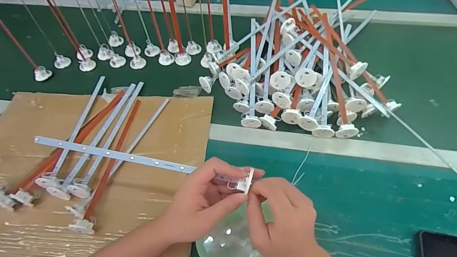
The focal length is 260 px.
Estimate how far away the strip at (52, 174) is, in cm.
53.3
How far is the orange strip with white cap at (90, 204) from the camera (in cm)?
49.2
